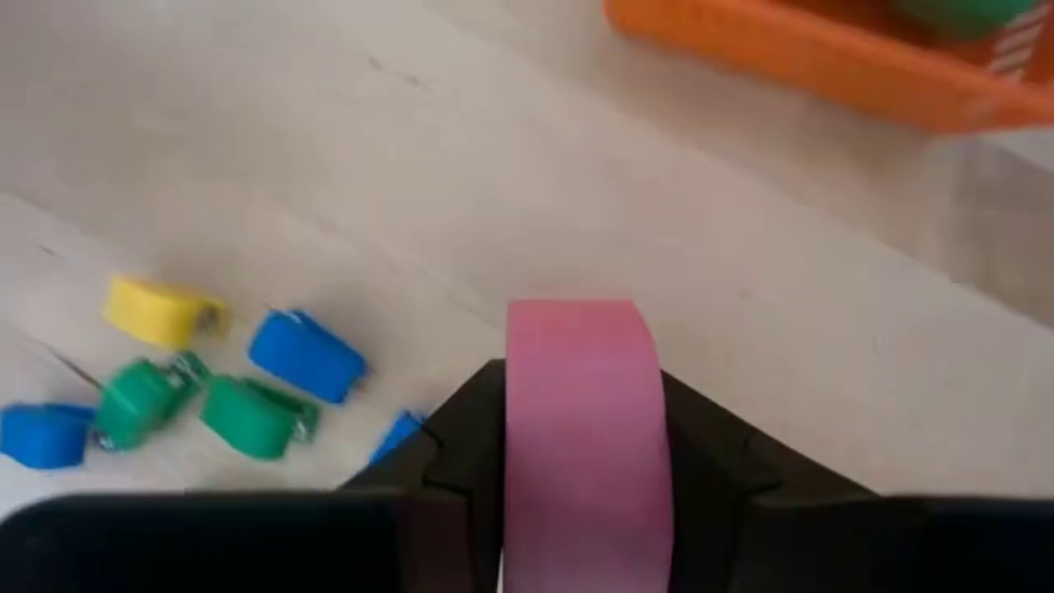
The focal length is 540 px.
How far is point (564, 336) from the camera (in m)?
0.088
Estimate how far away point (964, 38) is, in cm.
16.9
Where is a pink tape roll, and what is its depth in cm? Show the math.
Position in the image: (587, 450)
Endpoints: (506, 447), (667, 447)
Apparent span = 667 − 506 = 161 px
Physical span ≈ 2.5 cm
Distance from the camera = focal length × physical span / apparent span = 540 × 2.5 / 161 = 8.4 cm
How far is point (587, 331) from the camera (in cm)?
9.0
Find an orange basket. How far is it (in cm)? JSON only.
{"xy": [832, 46], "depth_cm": 13.8}
